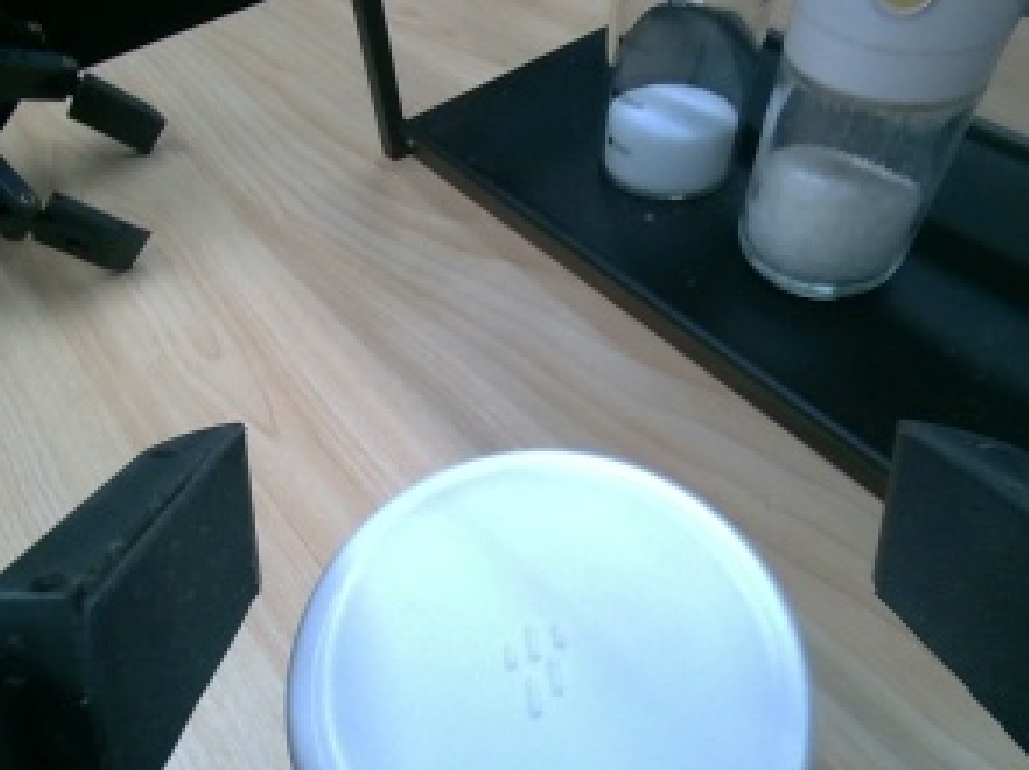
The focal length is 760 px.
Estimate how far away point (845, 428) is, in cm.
24.3
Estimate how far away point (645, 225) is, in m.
0.31
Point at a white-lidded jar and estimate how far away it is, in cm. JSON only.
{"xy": [894, 47], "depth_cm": 20.1}
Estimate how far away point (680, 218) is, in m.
0.31
